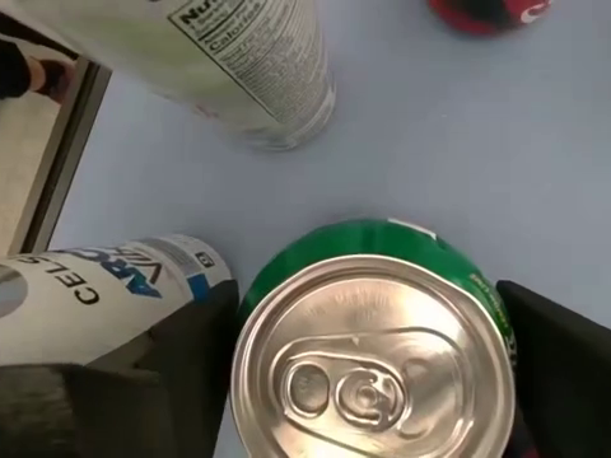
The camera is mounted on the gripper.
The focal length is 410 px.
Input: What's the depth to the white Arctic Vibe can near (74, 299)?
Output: Maybe 0.104 metres.
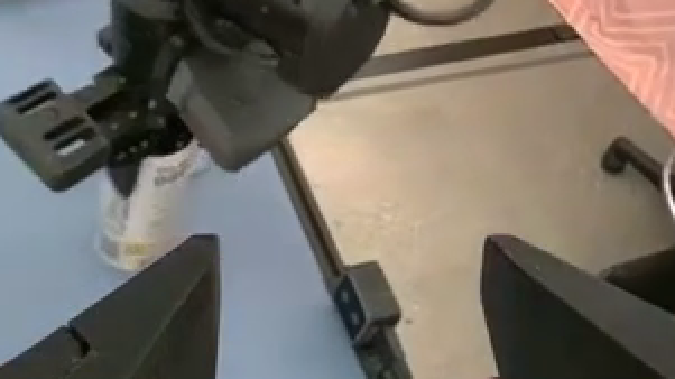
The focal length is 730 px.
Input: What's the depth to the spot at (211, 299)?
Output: Maybe 0.094 metres.
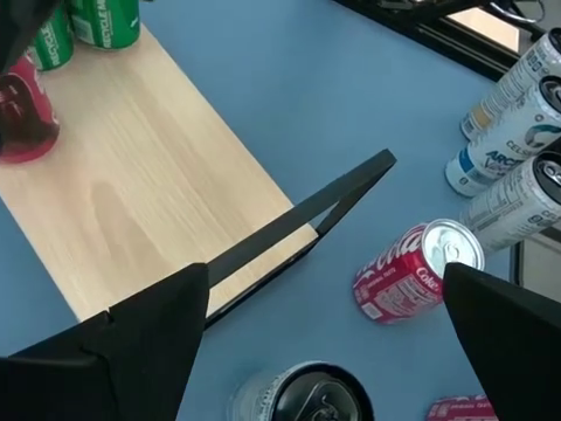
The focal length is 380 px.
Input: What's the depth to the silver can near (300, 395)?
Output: Maybe 0.181 metres.
